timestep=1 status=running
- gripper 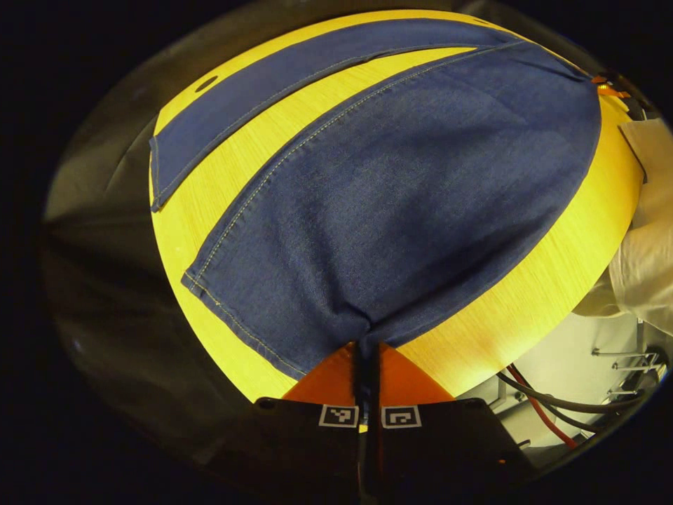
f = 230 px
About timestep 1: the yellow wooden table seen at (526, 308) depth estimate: 0.107 m.
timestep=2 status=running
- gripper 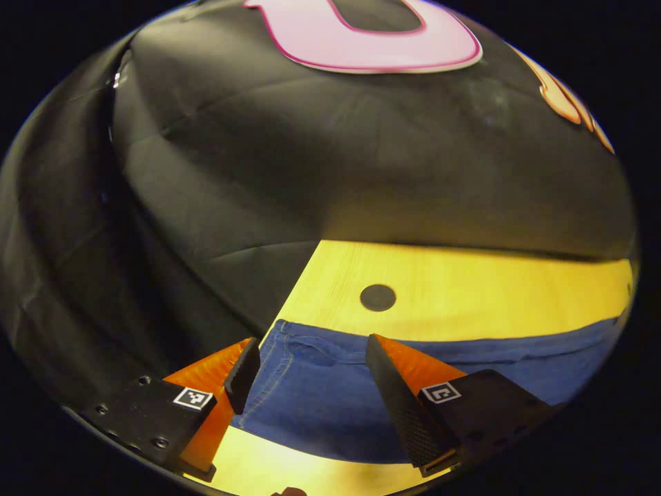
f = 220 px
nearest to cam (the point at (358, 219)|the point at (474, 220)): The point at (474, 220).
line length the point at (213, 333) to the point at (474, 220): 0.620 m.
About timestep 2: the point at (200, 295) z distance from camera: 0.463 m.
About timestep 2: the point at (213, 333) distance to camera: 0.481 m.
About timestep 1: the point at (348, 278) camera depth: 0.139 m.
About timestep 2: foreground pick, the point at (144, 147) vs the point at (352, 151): The point at (352, 151).
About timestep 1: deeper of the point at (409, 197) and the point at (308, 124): The point at (308, 124).
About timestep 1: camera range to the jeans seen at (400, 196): 0.131 m.
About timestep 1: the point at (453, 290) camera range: 0.120 m.
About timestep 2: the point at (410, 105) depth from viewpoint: 0.148 m.
